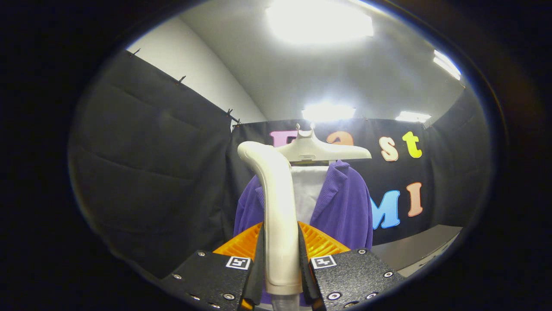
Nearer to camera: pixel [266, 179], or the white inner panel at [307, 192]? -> Pixel [266, 179] sits closer.
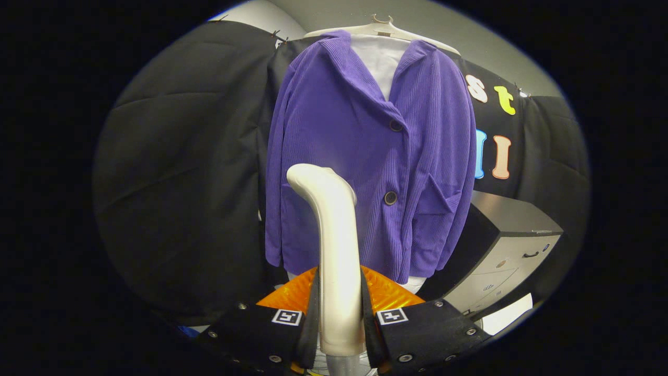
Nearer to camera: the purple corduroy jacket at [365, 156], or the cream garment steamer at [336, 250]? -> The cream garment steamer sits closer.
